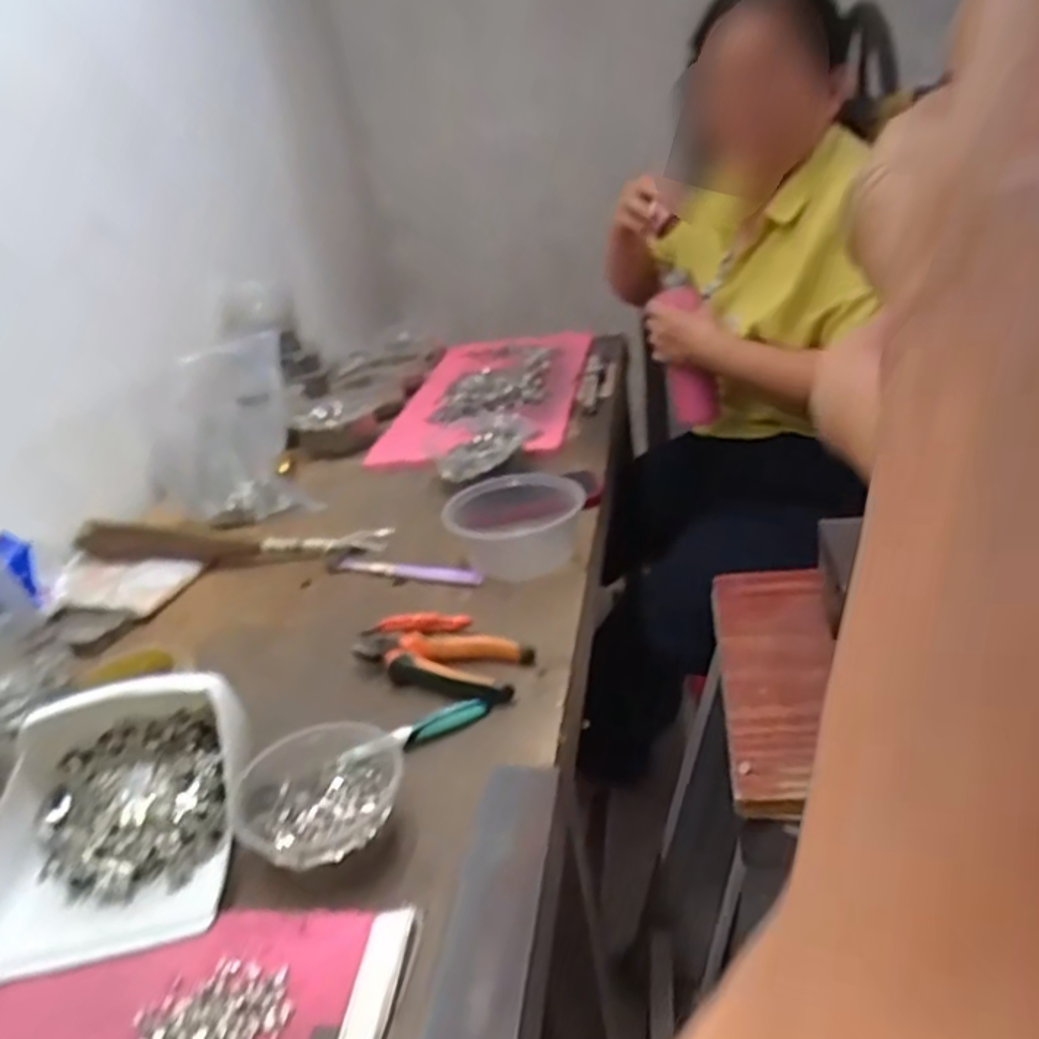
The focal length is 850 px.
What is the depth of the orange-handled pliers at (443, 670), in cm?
69.3
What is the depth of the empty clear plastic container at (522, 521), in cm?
84.4
